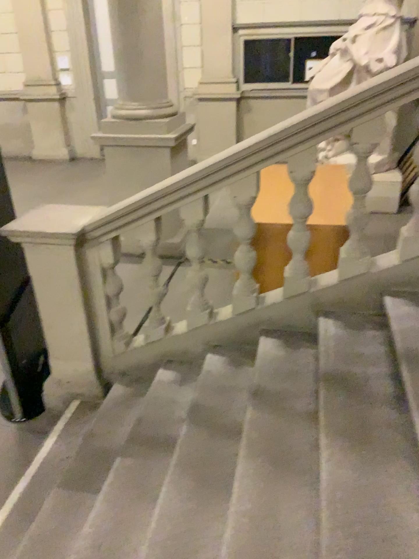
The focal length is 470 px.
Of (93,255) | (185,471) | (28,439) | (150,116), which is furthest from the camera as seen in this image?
(150,116)

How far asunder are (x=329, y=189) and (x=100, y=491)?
261 cm

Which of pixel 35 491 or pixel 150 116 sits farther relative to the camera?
pixel 150 116

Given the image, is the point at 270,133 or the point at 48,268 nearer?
the point at 270,133

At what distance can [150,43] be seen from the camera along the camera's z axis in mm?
4488

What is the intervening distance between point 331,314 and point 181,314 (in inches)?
33.8

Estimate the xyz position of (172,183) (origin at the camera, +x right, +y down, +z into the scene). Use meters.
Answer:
(-0.18, -0.45, 2.30)

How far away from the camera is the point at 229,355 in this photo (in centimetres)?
261

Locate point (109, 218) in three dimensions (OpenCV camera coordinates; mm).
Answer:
(-521, -288, 2436)

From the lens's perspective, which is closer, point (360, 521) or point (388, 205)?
point (360, 521)

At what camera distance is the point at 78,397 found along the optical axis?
2.96 m

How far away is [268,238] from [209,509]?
1390mm

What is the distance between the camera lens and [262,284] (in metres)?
2.54

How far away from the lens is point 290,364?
2.27m

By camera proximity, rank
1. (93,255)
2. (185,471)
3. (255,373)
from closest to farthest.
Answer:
(185,471) < (255,373) < (93,255)

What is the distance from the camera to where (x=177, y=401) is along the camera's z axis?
2.45 m

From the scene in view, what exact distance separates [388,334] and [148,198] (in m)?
1.34

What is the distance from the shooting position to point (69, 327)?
9.19ft

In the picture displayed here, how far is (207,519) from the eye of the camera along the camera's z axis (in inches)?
66.5

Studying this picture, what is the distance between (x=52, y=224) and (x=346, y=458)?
5.97 feet

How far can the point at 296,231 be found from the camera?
233 cm

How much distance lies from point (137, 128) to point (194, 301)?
2.66 metres

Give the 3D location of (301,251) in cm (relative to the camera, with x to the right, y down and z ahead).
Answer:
(48, -11, 239)
